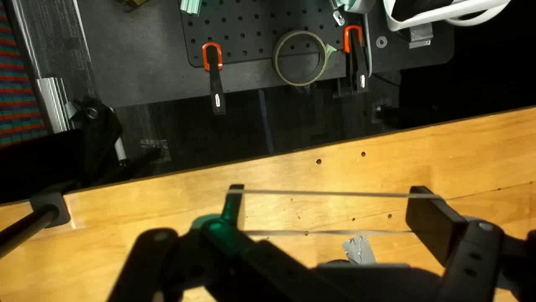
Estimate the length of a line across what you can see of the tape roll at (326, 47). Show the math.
Physical span ≈ 8.7 cm
Edges: (283, 80), (316, 35)
Span in pixels = sqrt((316 - 283)^2 + (80 - 35)^2) = 56 px
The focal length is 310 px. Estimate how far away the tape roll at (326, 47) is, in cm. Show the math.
Distance = focal length * physical span / span in pixels = 310 * 8.7 / 56 = 48.2 cm
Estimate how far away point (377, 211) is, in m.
0.560
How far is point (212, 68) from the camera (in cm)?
47.6
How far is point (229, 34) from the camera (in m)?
0.479
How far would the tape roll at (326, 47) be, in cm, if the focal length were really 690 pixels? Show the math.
Distance = focal length * physical span / span in pixels = 690 * 8.7 / 56 = 107.2 cm
